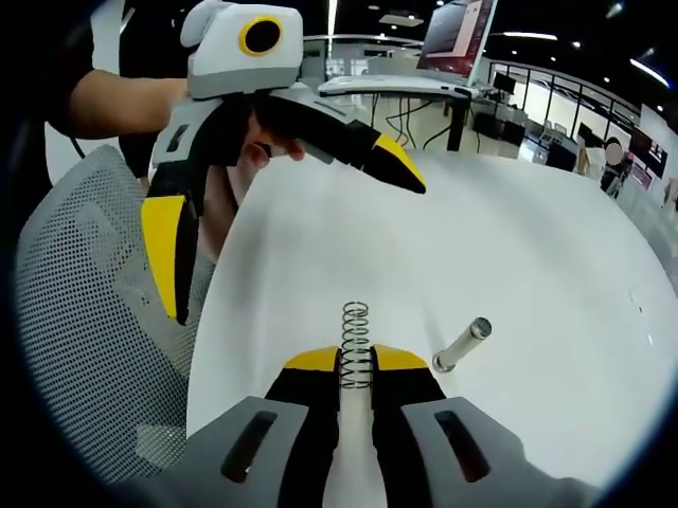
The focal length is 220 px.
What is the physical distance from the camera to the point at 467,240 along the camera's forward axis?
22.1cm

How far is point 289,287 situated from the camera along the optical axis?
18.3cm

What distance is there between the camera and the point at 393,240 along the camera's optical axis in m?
0.22

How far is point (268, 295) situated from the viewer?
0.578 ft

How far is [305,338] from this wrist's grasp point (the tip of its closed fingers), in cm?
4.2

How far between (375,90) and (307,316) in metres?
0.32

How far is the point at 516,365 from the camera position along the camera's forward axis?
12.0cm

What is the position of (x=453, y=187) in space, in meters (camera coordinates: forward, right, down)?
(0.307, 0.162, -0.097)

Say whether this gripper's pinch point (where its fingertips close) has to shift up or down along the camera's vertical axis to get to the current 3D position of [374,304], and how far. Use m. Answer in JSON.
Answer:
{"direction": "up", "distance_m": 0.021}

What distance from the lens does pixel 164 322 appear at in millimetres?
133

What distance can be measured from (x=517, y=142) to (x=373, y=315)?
17.072 feet

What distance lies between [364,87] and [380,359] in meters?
0.35

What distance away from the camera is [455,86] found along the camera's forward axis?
0.26 metres

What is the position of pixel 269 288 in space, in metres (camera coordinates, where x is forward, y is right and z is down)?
(0.182, -0.067, 0.032)

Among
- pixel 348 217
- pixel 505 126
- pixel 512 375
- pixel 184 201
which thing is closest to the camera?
pixel 184 201

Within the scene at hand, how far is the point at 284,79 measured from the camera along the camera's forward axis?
0.12 m

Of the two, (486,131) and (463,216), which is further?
(486,131)

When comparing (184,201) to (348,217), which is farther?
(348,217)

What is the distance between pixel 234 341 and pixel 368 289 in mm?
114

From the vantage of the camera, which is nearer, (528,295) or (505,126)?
(528,295)

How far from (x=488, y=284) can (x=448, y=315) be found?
0.193ft

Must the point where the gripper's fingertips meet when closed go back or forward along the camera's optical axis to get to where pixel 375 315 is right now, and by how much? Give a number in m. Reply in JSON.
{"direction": "forward", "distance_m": 0.037}

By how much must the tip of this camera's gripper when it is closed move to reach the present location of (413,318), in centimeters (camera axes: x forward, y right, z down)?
(3.4, 4.6, -1.1)

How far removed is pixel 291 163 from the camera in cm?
37.8

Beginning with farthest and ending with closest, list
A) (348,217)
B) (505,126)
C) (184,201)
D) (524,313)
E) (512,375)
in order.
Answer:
(505,126) > (348,217) > (524,313) > (512,375) > (184,201)

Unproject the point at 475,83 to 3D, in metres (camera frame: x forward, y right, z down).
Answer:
(0.249, 0.212, -0.280)

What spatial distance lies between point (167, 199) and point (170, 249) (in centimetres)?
2.3
